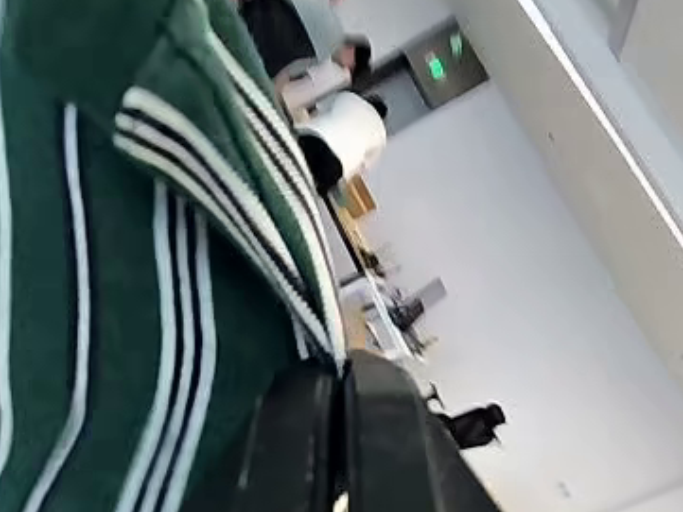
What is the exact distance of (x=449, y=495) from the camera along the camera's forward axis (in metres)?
0.06

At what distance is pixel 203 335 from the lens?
9.9cm

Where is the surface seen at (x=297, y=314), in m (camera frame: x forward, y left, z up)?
(0.090, 0.007, -0.009)

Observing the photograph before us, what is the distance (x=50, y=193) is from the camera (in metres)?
0.11

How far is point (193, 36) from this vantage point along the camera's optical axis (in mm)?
89

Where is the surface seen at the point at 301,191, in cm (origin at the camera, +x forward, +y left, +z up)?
(9.2, 0.6, 1.0)

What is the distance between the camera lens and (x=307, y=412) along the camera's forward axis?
0.237 ft

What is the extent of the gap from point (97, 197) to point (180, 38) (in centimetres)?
3.4

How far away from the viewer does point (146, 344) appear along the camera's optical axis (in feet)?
0.34

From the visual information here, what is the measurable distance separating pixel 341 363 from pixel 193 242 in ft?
0.11

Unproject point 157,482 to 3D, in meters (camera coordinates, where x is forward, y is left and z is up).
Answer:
(0.100, 0.032, -0.040)

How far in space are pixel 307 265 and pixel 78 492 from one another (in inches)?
2.49

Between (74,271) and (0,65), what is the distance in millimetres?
42

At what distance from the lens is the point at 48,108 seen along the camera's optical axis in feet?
0.36

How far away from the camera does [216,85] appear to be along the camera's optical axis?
0.09 m

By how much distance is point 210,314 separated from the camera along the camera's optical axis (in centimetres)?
9.9

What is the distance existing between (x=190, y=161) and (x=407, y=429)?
51 mm
